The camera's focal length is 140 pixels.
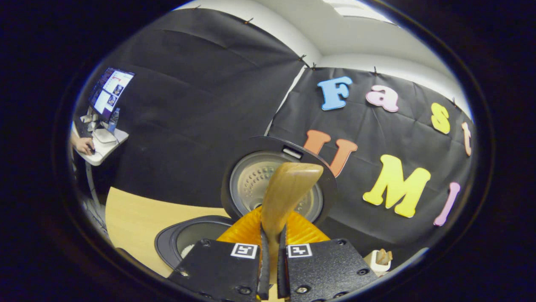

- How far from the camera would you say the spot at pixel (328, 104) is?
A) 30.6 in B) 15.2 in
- A) 30.6 in
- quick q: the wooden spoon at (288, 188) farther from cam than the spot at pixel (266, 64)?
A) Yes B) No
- B) No
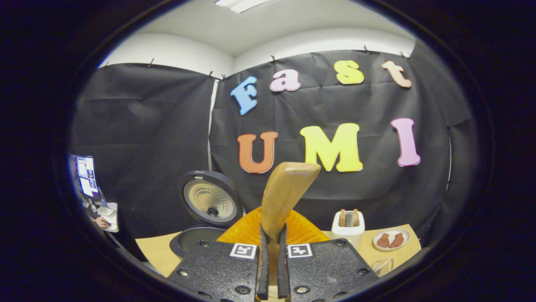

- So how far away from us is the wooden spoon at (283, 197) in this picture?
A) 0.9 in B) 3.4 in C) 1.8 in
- B) 3.4 in
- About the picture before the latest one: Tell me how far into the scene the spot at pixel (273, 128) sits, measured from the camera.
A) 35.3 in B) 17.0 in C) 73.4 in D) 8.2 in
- A) 35.3 in
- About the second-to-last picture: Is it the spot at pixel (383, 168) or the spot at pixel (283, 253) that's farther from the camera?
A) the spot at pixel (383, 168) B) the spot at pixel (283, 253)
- A) the spot at pixel (383, 168)
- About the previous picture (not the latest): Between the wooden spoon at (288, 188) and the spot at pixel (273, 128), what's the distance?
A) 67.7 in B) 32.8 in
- B) 32.8 in
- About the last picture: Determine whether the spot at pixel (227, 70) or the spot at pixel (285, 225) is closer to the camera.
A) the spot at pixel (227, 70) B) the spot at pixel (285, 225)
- B) the spot at pixel (285, 225)
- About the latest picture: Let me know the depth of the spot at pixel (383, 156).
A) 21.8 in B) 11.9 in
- A) 21.8 in
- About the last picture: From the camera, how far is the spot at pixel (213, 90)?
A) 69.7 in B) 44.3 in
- B) 44.3 in
